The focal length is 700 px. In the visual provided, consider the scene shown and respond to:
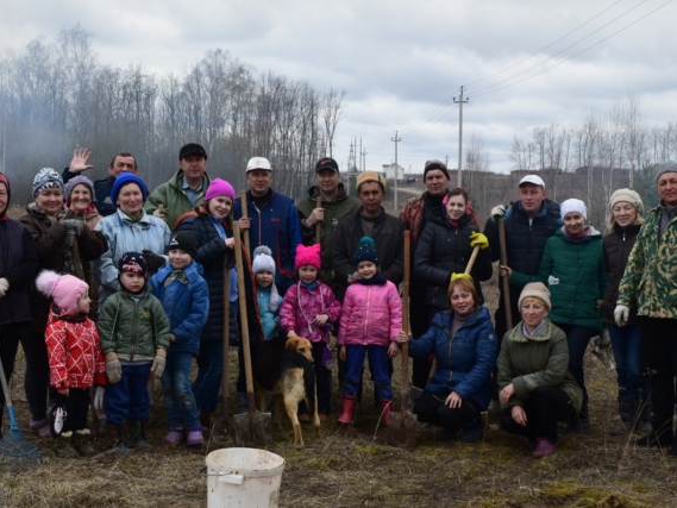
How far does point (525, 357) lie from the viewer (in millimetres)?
4859

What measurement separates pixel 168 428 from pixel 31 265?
162 cm

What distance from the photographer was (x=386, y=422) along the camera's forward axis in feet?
17.7

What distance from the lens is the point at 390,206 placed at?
4924cm

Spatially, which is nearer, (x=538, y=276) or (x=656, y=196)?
(x=538, y=276)

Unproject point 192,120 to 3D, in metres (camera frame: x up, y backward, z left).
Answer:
(5.35, -27.93, 5.87)

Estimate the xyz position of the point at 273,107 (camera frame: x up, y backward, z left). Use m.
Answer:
(6.50, -30.95, 2.91)

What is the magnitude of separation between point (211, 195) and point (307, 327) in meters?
1.25

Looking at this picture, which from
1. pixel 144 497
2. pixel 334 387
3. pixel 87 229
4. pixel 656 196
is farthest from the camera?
pixel 656 196

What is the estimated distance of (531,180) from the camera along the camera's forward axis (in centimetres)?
541

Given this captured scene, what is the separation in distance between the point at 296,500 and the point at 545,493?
1422 mm

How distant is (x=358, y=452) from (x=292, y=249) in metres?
1.77

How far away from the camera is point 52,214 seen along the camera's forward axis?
191 inches

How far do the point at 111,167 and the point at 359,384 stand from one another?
2.99 meters

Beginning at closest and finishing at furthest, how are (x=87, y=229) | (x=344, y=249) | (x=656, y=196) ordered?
(x=87, y=229), (x=344, y=249), (x=656, y=196)

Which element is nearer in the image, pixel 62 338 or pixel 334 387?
pixel 62 338

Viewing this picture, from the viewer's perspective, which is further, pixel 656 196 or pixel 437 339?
pixel 656 196

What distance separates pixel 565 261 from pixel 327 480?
2476mm

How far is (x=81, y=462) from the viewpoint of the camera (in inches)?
173

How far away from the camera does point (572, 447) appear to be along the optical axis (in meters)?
4.98

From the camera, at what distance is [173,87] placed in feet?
93.5

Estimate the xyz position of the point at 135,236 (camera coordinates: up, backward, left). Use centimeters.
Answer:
(13, -500, 146)

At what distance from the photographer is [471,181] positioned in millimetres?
45303
